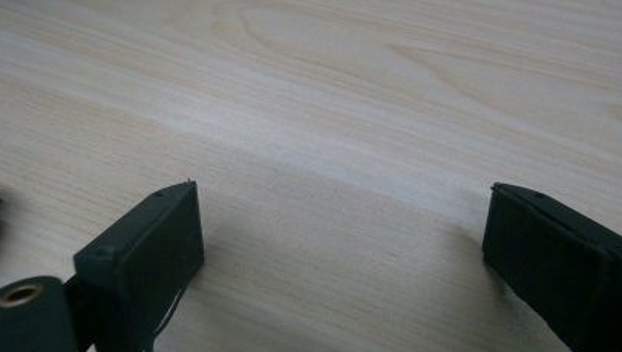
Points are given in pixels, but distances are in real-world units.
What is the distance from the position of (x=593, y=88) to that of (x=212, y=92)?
15.0 cm

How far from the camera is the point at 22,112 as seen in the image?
4.98 inches

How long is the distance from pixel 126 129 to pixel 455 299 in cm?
12.4

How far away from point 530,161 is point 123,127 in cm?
14.6

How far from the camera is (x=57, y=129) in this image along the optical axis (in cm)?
12.3

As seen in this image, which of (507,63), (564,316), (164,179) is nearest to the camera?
(564,316)

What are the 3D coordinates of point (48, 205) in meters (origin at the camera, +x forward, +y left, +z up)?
(0.108, 0.085, -0.010)

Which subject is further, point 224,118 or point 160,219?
point 224,118

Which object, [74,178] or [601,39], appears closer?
[74,178]

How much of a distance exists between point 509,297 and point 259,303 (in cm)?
7.0

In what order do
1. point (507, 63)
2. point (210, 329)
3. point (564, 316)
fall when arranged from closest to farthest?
point (564, 316) < point (210, 329) < point (507, 63)

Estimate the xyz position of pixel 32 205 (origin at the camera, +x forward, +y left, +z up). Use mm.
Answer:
(108, 90, -10)

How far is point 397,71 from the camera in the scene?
0.14 metres

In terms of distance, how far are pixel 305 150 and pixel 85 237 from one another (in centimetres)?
7.5

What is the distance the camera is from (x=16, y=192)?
11.0 cm

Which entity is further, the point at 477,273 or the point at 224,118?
the point at 224,118

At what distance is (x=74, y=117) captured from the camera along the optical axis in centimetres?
12.5

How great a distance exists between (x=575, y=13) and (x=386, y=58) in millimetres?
95

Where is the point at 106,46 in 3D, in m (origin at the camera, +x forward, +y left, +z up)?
(0.144, 0.088, 0.056)

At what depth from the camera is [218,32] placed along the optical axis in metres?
0.15

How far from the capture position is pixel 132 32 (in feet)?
0.48

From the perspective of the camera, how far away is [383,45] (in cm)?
14.2

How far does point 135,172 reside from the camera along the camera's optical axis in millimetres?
114
